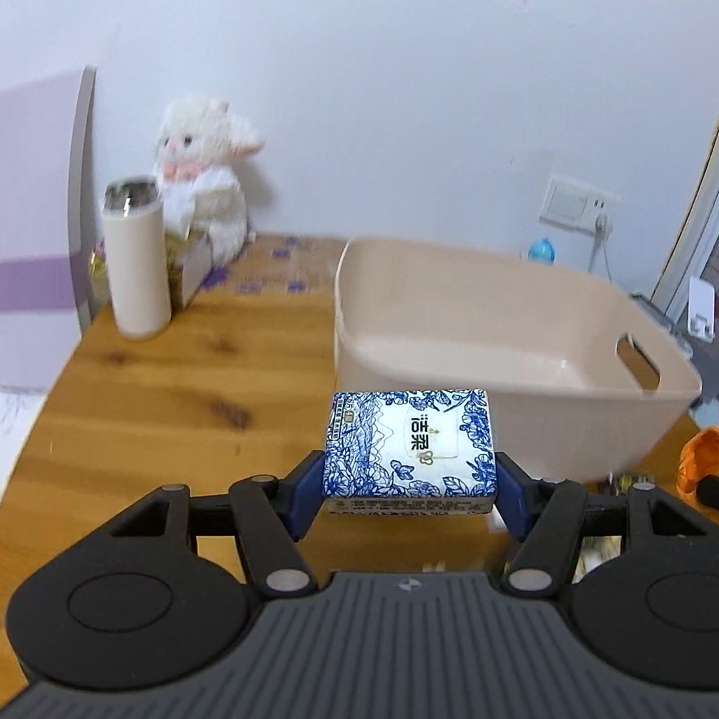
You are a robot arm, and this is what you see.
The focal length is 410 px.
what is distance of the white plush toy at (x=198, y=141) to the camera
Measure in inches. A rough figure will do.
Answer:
I'd estimate 16 in.
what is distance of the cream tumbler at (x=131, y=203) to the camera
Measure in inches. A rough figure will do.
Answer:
I'd estimate 11 in.
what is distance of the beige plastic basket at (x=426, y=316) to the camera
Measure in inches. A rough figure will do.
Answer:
I'd estimate 17 in.
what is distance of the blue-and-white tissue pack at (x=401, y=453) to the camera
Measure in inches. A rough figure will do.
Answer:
I'd estimate 5 in.
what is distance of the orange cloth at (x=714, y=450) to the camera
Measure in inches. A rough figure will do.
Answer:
I'd estimate 8 in.
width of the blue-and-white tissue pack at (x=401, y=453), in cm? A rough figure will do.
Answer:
6 cm wide.
